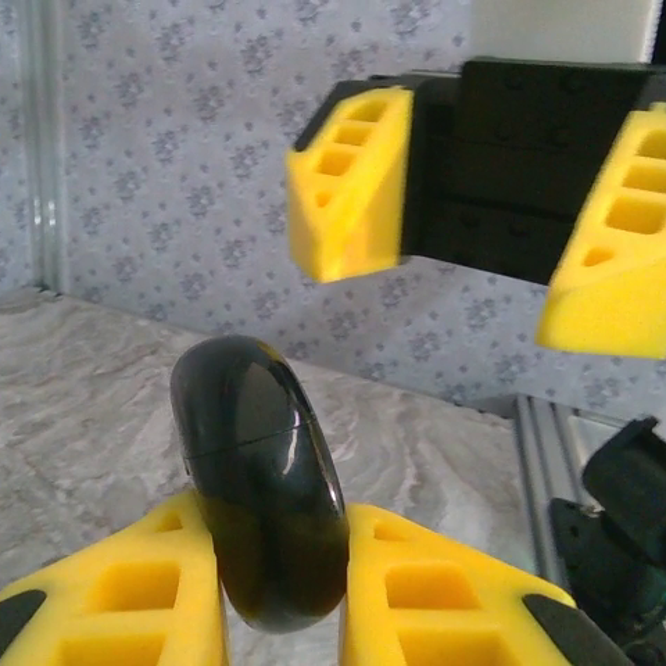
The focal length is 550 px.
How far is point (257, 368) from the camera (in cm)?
8.0
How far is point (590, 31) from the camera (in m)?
0.159
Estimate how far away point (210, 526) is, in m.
0.076
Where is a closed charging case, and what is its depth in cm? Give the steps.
Position in the image: (255, 473)
Edges: (203, 501), (331, 459)
Size in the image = √((331 − 203)² + (501 − 459)²) = 135 px
True size ≈ 1.9 cm
Distance = focal length × true size / size in the image = 550 × 1.9 / 135 = 7.7 cm
